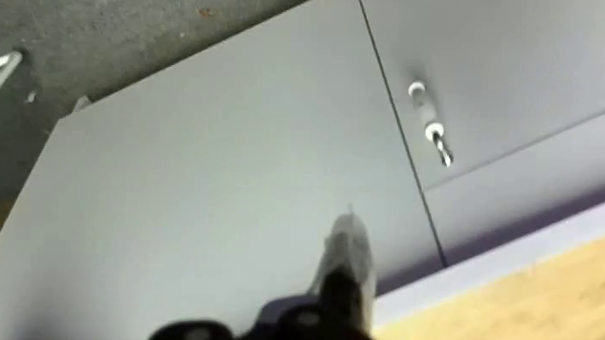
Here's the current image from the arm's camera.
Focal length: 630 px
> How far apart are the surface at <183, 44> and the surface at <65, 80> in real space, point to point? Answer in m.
approximately 0.243 meters
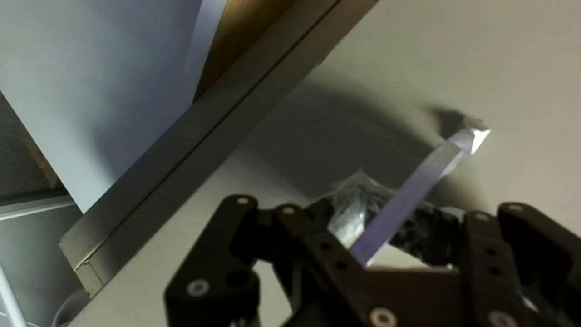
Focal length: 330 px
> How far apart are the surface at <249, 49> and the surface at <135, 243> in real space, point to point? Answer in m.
approximately 0.209 meters
